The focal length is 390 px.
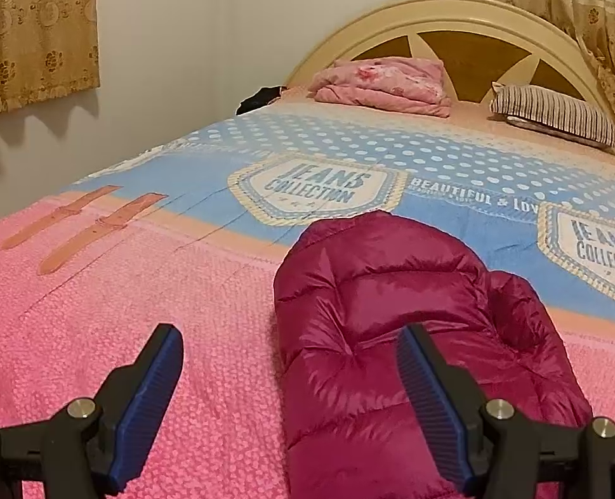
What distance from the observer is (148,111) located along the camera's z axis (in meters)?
1.747

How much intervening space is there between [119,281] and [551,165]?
3.616 ft

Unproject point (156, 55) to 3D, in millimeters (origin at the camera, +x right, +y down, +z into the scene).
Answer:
(-751, -967, 1664)

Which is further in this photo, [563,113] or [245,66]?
[245,66]

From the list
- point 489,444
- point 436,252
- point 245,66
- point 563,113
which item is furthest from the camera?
point 245,66

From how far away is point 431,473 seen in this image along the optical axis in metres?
0.182

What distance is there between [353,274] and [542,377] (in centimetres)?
17.3

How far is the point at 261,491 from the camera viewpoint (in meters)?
0.237

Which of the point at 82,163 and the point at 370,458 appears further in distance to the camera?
the point at 82,163

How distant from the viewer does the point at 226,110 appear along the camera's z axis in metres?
2.268

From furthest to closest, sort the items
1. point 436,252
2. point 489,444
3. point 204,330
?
point 204,330 > point 436,252 > point 489,444

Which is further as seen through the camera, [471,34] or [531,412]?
[471,34]

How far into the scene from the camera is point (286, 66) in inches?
78.64

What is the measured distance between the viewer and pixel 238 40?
6.661 feet

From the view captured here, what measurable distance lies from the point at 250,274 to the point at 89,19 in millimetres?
1433

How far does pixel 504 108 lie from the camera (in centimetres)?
137.8

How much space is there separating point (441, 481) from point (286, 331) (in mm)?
170

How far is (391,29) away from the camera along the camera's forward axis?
1.664 m

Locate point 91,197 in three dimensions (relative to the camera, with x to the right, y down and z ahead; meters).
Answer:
(-0.396, -0.091, 0.629)

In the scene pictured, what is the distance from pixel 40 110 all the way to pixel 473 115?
5.816 feet

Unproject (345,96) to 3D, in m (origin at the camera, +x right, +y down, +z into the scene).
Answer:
(0.154, -0.593, 1.428)

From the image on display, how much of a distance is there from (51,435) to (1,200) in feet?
5.094

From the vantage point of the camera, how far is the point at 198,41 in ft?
6.247
